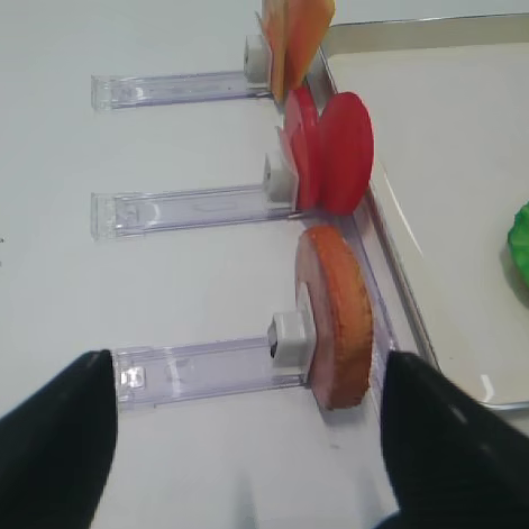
The lateral shift required before the jaws line up with the wider slice at [327, 266] is 4.0 cm to the right.
In this image, the depth of the wider slice at [327, 266] is roughly 26.3 cm.
